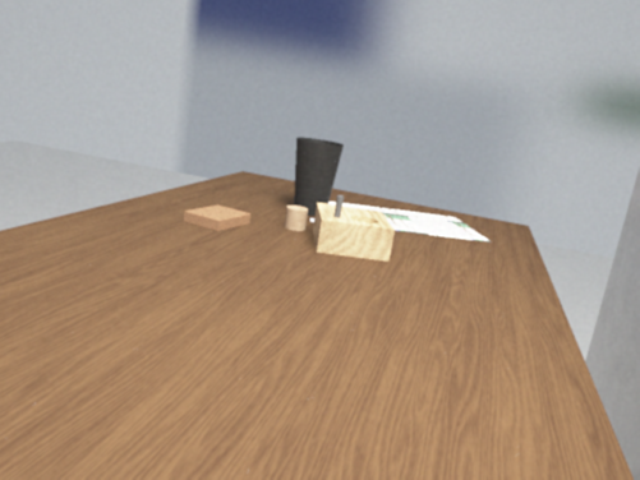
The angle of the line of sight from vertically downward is 76°.
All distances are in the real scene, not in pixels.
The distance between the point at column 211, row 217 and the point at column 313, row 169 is 25.2 centimetres.
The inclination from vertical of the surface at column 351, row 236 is 0°.
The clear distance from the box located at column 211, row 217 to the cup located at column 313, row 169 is 15.7 centimetres.
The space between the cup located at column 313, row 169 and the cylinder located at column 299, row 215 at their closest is 9.3 centimetres.
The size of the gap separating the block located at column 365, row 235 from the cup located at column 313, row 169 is 11.4 centimetres.
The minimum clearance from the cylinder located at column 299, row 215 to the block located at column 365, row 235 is 1.4 centimetres.
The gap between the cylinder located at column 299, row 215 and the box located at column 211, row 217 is 5.9 centimetres.
